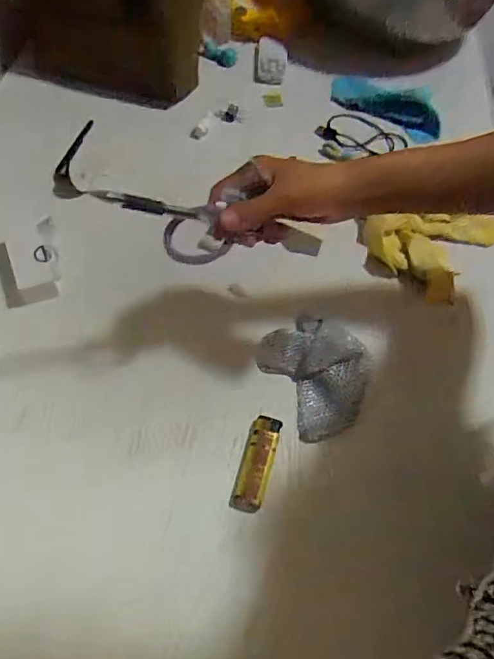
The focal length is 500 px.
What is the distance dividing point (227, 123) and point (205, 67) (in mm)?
118

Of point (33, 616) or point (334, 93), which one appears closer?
point (33, 616)

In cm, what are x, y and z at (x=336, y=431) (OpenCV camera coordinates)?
(8.2, 9.4, 46.0)

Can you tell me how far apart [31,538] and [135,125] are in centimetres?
50.2

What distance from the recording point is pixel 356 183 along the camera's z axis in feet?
1.321

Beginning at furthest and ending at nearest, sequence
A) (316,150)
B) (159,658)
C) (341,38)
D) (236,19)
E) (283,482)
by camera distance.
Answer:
(341,38)
(236,19)
(316,150)
(283,482)
(159,658)

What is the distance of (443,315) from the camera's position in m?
0.542

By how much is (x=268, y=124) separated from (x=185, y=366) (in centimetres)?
40.0

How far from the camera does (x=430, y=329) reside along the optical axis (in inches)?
21.37

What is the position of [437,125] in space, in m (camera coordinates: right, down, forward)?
(0.265, -0.283, 0.710)

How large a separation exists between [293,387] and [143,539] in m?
0.189

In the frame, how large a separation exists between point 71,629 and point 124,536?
0.075 meters

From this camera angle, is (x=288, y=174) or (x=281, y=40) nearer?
(x=288, y=174)

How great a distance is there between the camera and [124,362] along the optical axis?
0.488 meters

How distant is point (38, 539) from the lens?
0.413m

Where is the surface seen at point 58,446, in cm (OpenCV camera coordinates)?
(-17.1, 10.6, 45.2)

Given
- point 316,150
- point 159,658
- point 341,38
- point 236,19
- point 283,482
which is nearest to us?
point 159,658

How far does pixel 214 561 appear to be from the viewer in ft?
1.363

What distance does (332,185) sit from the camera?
0.401m

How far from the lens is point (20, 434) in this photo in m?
0.459

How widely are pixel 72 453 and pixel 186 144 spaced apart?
0.414m

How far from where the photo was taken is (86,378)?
1.566 ft

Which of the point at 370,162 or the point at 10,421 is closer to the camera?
the point at 370,162
